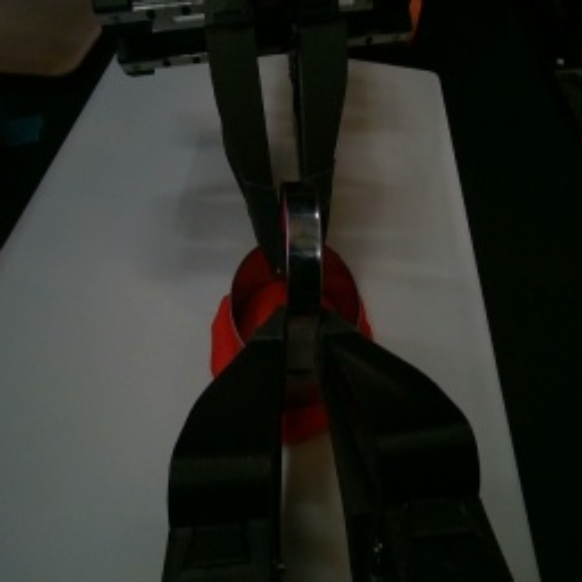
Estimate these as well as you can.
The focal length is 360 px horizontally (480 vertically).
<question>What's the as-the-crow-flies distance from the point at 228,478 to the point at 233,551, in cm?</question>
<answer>1.0</answer>
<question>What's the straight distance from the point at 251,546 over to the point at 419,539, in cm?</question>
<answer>3.2</answer>
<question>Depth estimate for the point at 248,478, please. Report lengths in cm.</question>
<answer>7.0</answer>
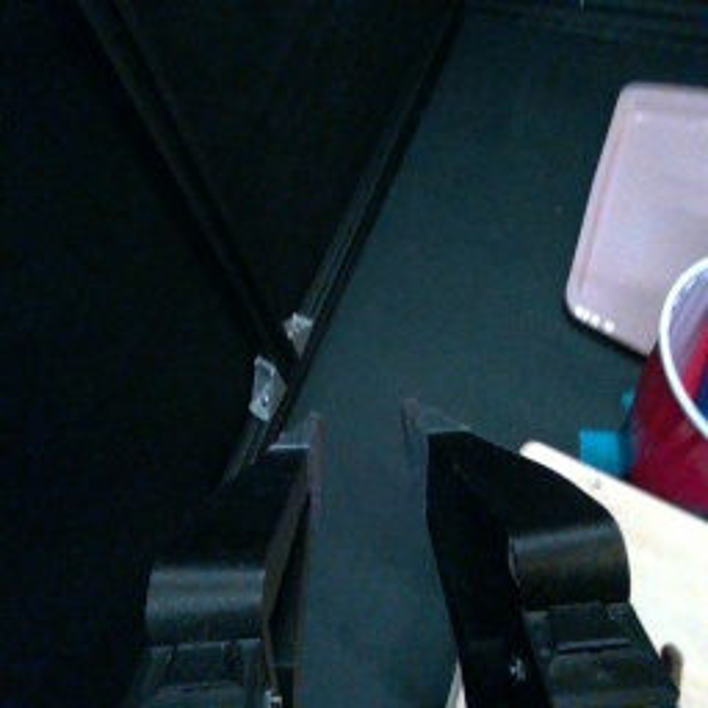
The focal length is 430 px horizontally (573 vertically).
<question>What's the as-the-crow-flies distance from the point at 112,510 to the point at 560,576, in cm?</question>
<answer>28.3</answer>
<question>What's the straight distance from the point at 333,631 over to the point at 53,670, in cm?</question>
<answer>18.0</answer>
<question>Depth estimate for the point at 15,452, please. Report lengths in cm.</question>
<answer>21.3</answer>
